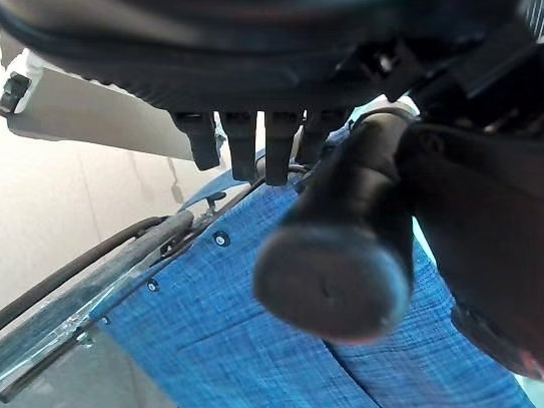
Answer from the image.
Query: Tell me the distance between the surface at (x=325, y=85) and the surface at (x=237, y=85).
Result: My estimate is 1.9 centimetres.
Query: Tell me the distance between the surface at (x=501, y=261) and the surface at (x=359, y=131).
Result: My estimate is 5.4 centimetres.
Query: Tell me the distance between the surface at (x=284, y=57) and the surface at (x=281, y=93).
Result: My estimate is 1.5 centimetres.
Query: Can you tell how much farther the camera is from the surface at (x=359, y=131) than from the surface at (x=284, y=57)?
Result: 4.0 centimetres more distance.
